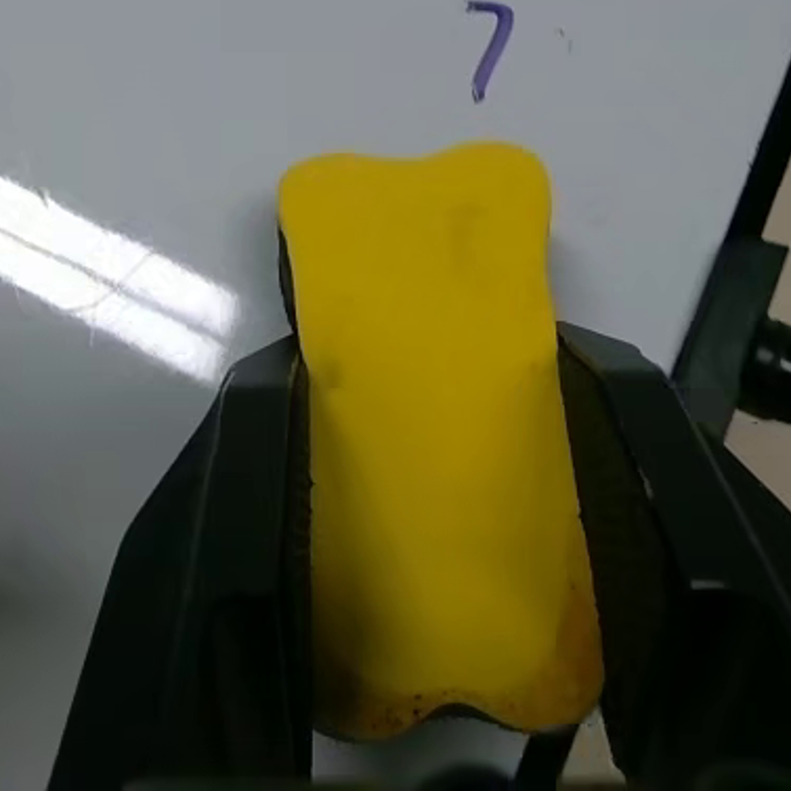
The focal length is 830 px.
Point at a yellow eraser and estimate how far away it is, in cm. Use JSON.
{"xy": [429, 416], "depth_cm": 9.3}
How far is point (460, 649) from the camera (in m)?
0.084
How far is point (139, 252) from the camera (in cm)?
11.8
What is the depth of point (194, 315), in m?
0.116
